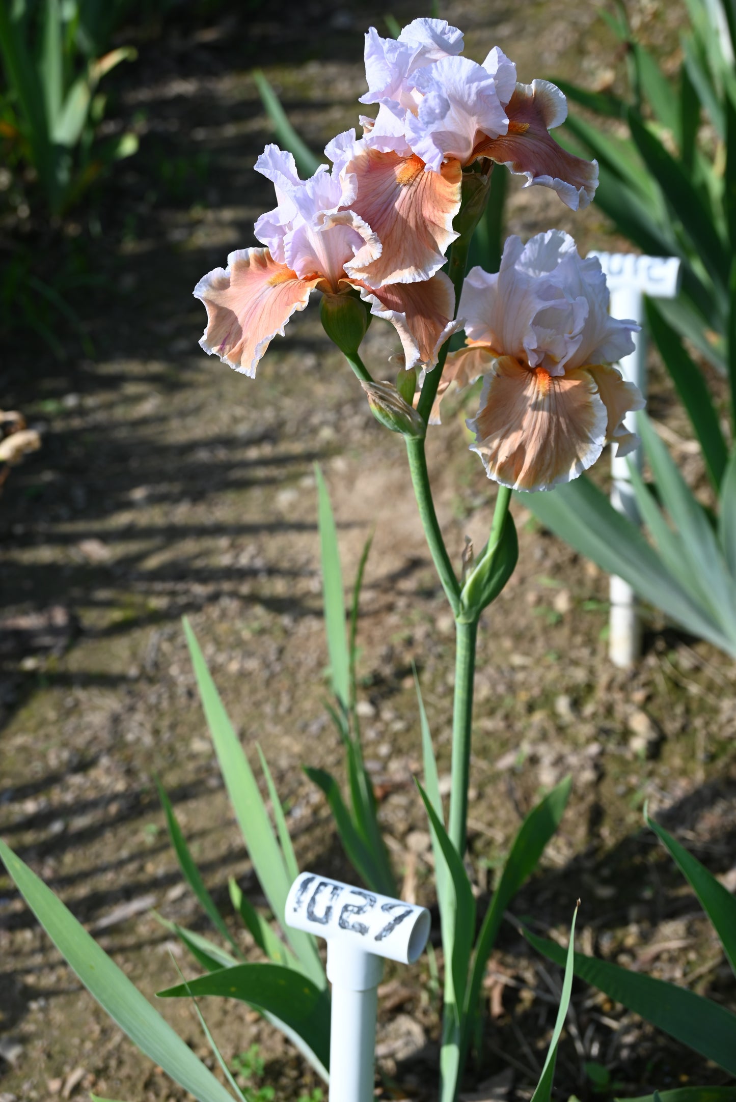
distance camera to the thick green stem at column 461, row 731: 44 in
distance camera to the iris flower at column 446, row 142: 35 in
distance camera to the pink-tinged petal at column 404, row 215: 35 in
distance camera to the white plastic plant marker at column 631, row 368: 61 in
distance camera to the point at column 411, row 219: 35 in
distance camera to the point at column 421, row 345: 36 in
